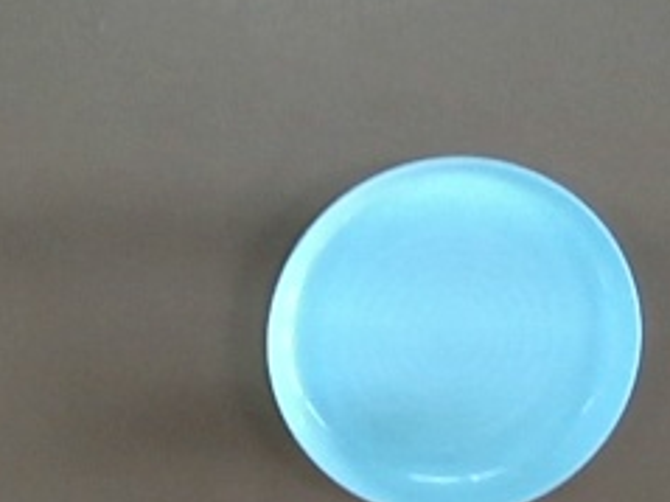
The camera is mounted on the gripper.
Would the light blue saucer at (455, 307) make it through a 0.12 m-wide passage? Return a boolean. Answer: false
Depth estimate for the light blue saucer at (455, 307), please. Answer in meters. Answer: 0.55 m
